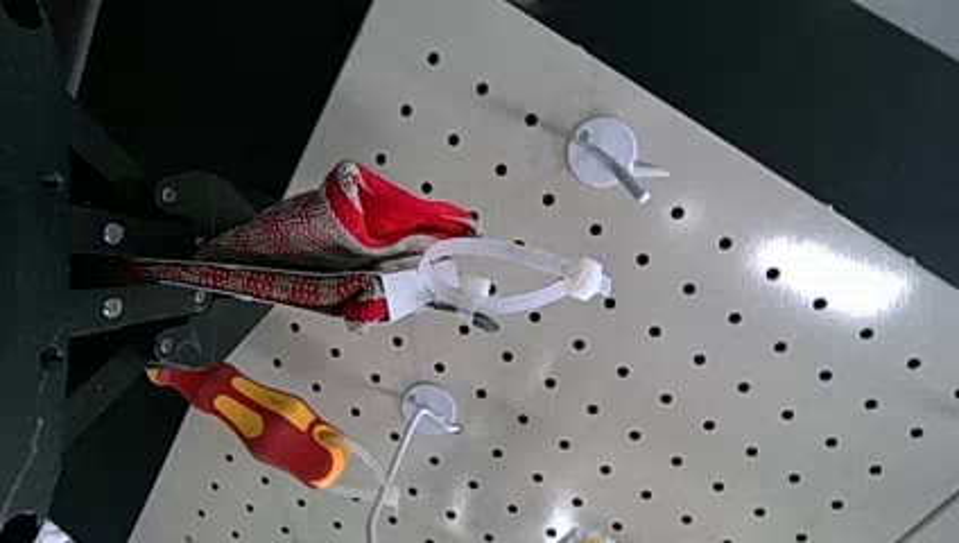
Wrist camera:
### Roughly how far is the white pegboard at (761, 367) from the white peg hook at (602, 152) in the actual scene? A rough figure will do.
~143 millimetres

